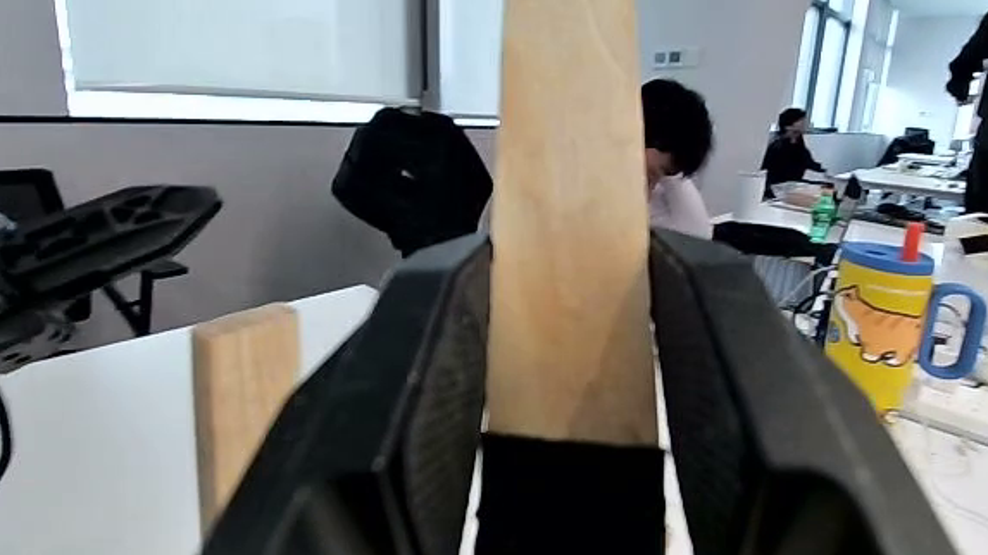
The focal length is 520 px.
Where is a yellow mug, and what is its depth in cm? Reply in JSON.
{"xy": [887, 299], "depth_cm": 50.6}
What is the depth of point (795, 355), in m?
0.061
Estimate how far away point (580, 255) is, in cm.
8.9
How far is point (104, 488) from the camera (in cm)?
42.6
